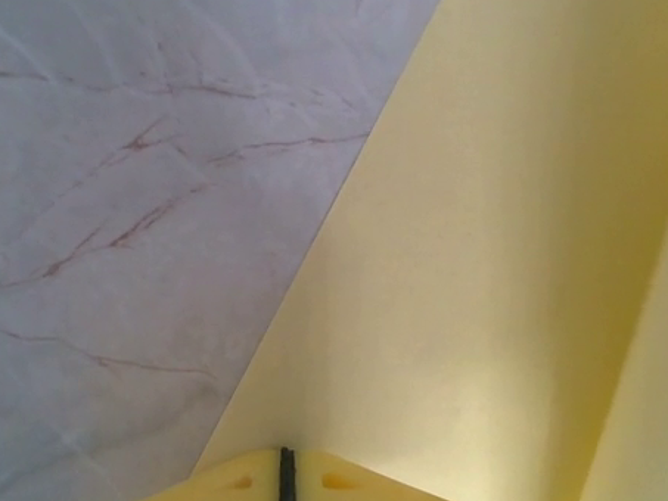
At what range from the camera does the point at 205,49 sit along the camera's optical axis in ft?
0.217

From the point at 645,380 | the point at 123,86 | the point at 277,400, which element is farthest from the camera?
the point at 645,380

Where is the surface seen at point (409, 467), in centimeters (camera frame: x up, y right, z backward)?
(-3.8, 1.3, -10.1)

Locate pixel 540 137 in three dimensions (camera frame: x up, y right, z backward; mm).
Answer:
(17, 30, -88)

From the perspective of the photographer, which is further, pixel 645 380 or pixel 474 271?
pixel 645 380

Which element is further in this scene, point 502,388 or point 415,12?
point 502,388

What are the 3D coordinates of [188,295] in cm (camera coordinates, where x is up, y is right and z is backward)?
(-0.6, -1.9, -7.6)

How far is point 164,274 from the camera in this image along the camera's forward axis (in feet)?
0.241

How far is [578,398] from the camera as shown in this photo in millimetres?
112

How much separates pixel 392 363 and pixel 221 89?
49 millimetres

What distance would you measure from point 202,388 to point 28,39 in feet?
0.163

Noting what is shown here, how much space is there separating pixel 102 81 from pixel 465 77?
47 millimetres

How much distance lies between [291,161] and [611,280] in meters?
0.063

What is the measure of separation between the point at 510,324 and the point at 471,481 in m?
0.032

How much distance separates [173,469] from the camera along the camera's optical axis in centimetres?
8.4

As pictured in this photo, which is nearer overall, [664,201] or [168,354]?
[168,354]

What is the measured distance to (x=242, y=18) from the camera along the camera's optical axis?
0.067 meters

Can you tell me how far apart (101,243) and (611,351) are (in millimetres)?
92

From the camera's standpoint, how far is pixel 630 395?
0.117m

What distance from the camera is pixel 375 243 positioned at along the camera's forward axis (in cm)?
8.4

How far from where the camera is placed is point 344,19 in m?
0.072

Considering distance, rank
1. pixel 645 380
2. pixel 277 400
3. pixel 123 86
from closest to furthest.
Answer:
1. pixel 123 86
2. pixel 277 400
3. pixel 645 380

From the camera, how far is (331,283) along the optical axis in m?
0.083
